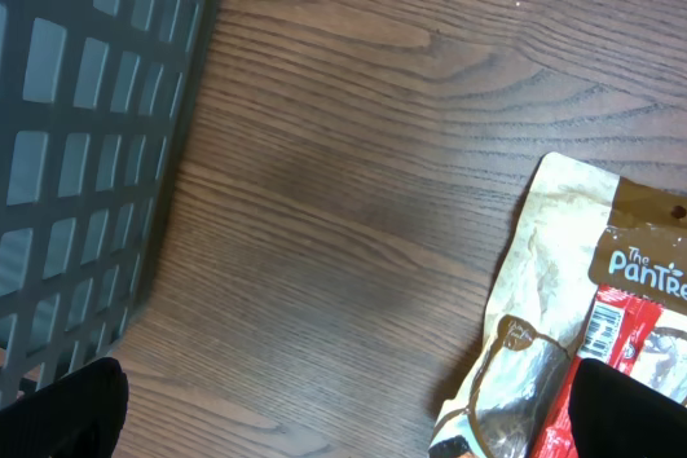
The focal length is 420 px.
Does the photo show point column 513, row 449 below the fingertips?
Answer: yes
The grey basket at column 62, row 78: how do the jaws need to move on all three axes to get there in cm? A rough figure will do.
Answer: 9 cm left, then 6 cm up, then 8 cm forward
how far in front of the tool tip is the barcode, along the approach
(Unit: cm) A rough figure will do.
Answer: 11 cm
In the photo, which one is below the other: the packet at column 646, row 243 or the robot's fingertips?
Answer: the robot's fingertips
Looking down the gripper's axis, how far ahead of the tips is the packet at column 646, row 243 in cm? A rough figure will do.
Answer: 13 cm
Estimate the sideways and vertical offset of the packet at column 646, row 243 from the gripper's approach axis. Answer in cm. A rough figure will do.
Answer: 17 cm right, then 3 cm down
